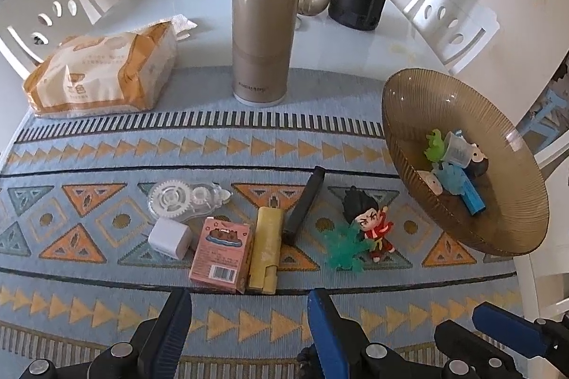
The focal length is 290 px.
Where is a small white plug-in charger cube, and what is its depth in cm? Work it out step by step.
Location: (169, 238)
Edge pixels: (151, 230), (188, 246)
Span in pixels = √((188 - 151)² + (246 - 230)²) = 40 px
True span ≈ 3.4 cm
Depth = focal length × true span / span in pixels = 290 × 3.4 / 40 = 24.6 cm
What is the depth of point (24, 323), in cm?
21.6
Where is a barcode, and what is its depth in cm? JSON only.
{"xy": [219, 272], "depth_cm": 23.1}
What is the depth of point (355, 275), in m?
0.251
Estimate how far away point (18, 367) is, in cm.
19.5
